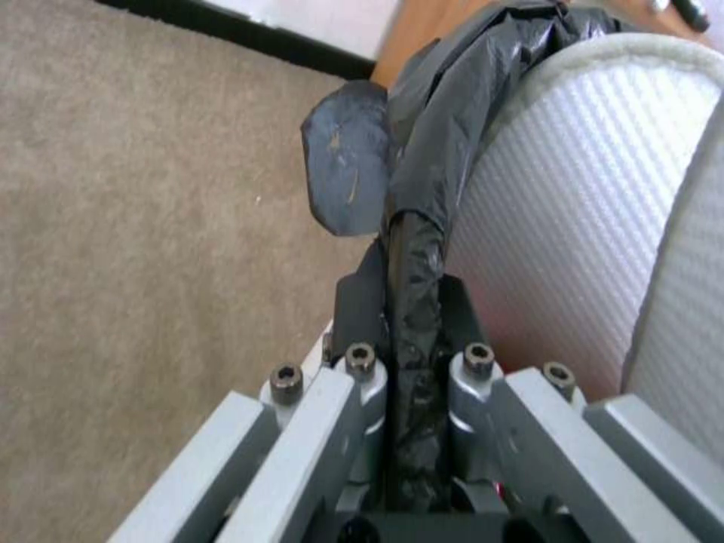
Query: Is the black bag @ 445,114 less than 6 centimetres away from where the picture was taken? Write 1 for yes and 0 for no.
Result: 0
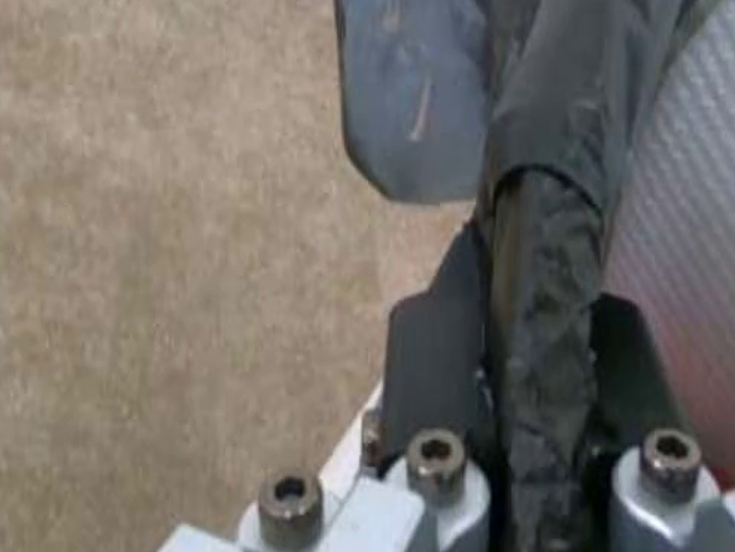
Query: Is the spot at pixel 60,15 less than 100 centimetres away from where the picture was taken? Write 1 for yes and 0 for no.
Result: 1
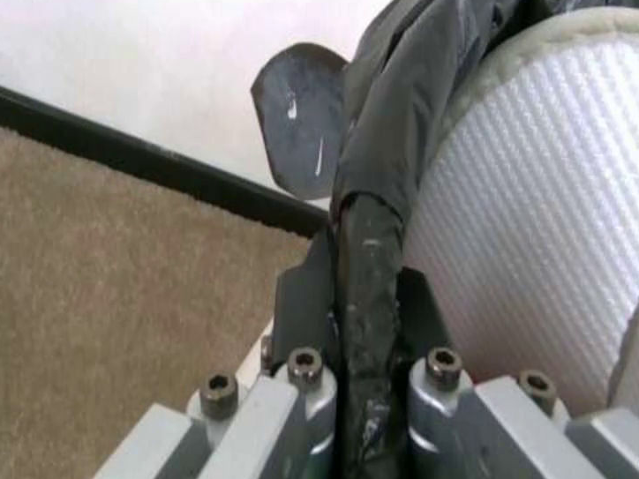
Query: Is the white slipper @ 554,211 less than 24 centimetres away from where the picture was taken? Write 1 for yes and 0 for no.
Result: 1
